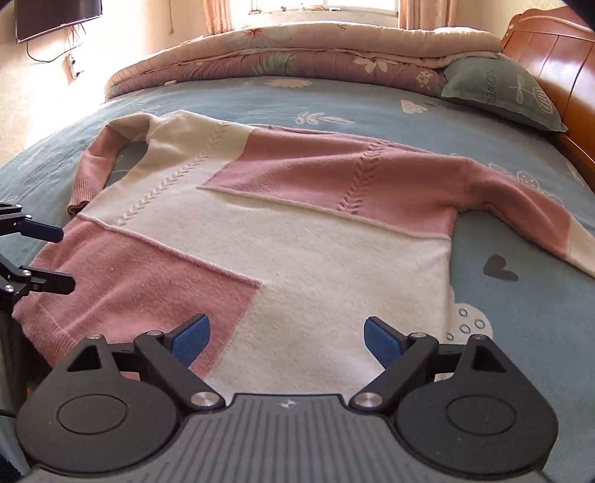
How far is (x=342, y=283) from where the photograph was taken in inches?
8.27

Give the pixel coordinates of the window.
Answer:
(323, 5)

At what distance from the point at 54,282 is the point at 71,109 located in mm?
2061

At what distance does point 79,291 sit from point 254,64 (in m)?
0.979

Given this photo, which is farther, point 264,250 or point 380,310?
point 264,250

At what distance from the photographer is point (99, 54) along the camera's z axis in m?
1.298

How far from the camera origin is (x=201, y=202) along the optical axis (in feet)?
0.951

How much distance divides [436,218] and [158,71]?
1321 mm

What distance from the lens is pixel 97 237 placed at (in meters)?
0.263

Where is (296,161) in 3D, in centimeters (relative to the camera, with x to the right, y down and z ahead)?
(1.0, -11.1, 31.7)

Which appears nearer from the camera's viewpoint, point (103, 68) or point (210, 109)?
point (210, 109)

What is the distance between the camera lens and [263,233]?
0.825 ft

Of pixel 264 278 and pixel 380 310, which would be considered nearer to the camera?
pixel 380 310

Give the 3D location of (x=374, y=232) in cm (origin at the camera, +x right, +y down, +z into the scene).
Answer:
(8.0, -2.1, 24.7)

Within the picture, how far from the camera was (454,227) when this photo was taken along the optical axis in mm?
254

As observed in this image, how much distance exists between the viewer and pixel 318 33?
71.8 centimetres

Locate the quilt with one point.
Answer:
[297, 51]

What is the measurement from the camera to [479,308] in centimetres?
18.8

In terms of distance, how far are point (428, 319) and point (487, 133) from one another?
577mm
